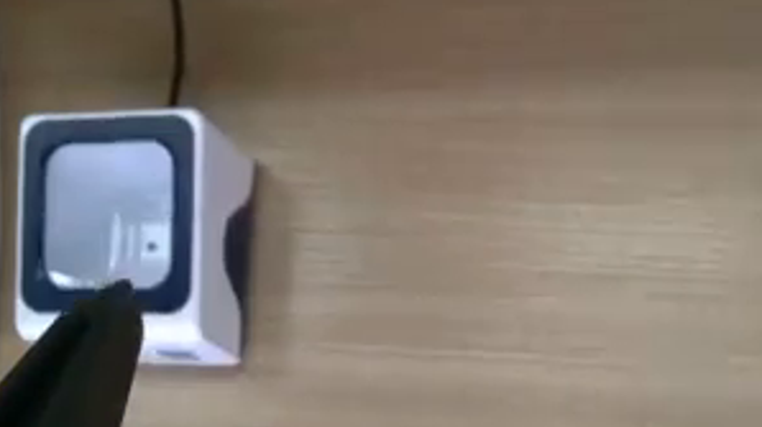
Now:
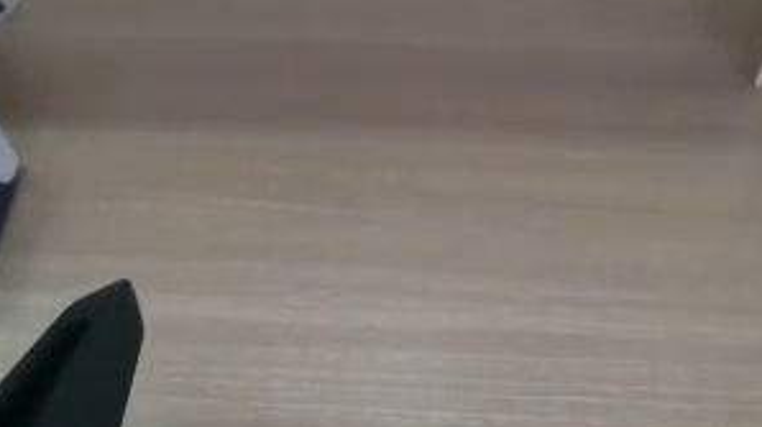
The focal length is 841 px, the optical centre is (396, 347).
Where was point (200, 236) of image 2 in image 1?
[493, 260]
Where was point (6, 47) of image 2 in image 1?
out of view
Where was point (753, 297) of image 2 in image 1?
out of view
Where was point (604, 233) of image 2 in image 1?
out of view
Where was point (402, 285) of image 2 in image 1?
out of view
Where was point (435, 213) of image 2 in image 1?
out of view
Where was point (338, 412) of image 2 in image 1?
out of view
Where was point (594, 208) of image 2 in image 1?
out of view
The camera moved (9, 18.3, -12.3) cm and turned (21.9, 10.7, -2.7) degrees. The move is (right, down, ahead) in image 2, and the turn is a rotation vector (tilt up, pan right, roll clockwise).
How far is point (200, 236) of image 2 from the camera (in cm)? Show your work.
In image 1: (493, 260)
Lens distortion: small
With the camera's turn undone = (493, 260) rotated by (-21.9, -10.7, 2.7) degrees = (330, 590)
Parallax in y = 590 - 236 = 354 px
Pixels from centre = 590 - 347 = 243 px
Depth = (focal length * move down - pixels from centre * move ahead) / parallax = (841 * 18.3 - 243 * (-12.3)) / 354 = (15390.3 - (-2988.9)) / 354 = 18379.2 / 354 = 51.9 cm
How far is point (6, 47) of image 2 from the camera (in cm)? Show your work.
In image 1: out of view, so can't triangulate
Depth by eye ≈ 61.0 cm
